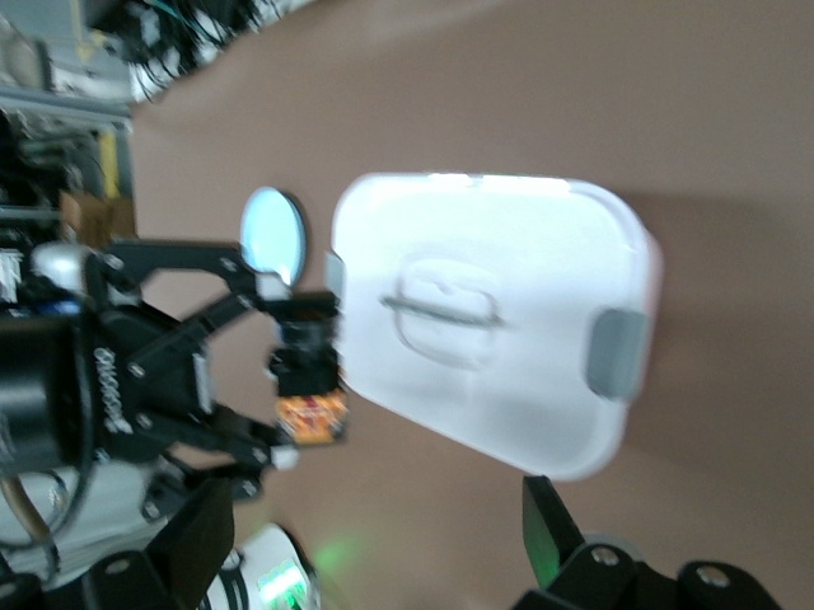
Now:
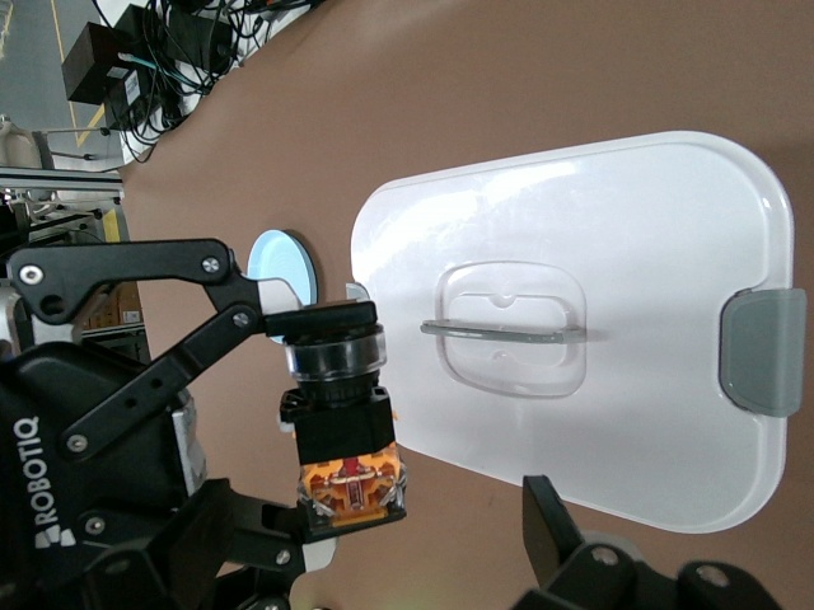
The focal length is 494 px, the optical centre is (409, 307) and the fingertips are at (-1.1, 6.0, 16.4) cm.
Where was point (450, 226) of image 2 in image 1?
[415, 223]
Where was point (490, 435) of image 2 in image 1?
[425, 393]
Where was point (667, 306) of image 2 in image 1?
[557, 312]
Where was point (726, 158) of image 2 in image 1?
[608, 210]
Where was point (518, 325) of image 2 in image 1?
[456, 310]
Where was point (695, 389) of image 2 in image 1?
[568, 375]
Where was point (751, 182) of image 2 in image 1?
[621, 230]
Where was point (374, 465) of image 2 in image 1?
[327, 407]
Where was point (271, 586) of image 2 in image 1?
[251, 472]
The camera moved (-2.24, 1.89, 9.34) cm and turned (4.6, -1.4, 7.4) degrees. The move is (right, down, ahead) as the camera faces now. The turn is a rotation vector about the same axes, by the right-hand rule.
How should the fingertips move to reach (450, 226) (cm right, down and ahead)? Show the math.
In image 1: (415, 223)
Lens distortion: small
Corrected for the turn = (415, 223) rotated by (-4.6, 1.4, -7.4) degrees = (419, 262)
Shift in y = 262 - 226 = 36 px
Pixels from centre = 262 - 307 = -45 px
Depth = (focal length * move down - pixels from centre * move ahead) / shift = (494 * 1.89 - (-45) * 9.34) / 36 = (933.66 - (-420.3)) / 36 = 1353.96 / 36 = 37.6 cm
Right of the camera = (x - centre x) * depth / focal length = (450 - 409) * 37.6 / 494 = 3.1 cm
Down from the camera = (y - centre y) * depth / focal length = (226 - 307) * 37.6 / 494 = -6.2 cm
Offset = (right, down, depth) - fingertips = (3.1, -6.2, 37.6) - (-1.1, 6.0, 16.4) = (4.2, -12.2, 21.2) cm
If I closed now, would that point be between the fingertips? no
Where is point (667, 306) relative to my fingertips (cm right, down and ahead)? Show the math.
In image 1: (557, 312)
Lens distortion: small
Corrected for the turn = (557, 312) rotated by (-4.6, 1.4, -7.4) degrees = (573, 332)
Shift in x = 573 - 667 = -94 px
Pixels from centre = 573 - 409 = 164 px
Depth = (focal length * move right - pixels from centre * move ahead) / shift = (494 * (-2.24) - 164 * 9.34) / (-94) = (-1106.56 - 1531.76) / (-94) = -2638.32 / (-94) = 28.1 cm
Right of the camera = (x - centre x) * depth / focal length = (667 - 409) * 28.1 / 494 = 14.7 cm
Down from the camera = (y - centre y) * depth / focal length = (306 - 307) * 28.1 / 494 = -0.1 cm
Offset = (right, down, depth) - fingertips = (14.7, -0.1, 28.1) - (-1.1, 6.0, 16.4) = (15.8, -6.1, 11.7) cm
If I closed now, would that point be between the fingertips? no
